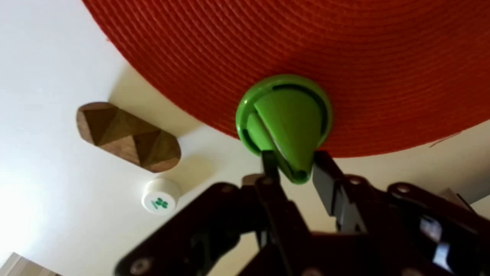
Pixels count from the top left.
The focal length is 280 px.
if the fingers only open to 1 cm, is the short white cylinder narrow enough for them? True or false?
false

Does the short white cylinder need to be pushed right or left to be horizontally centred in the photo?
right

